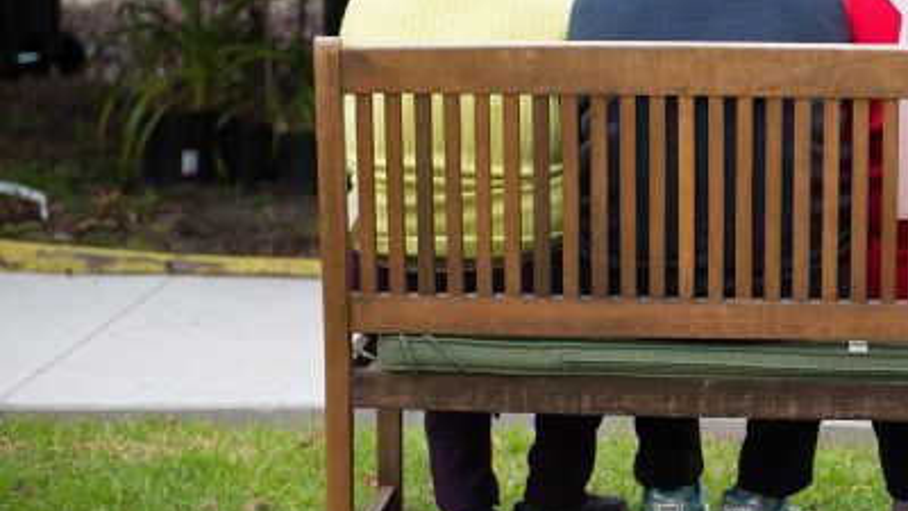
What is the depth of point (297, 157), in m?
16.016
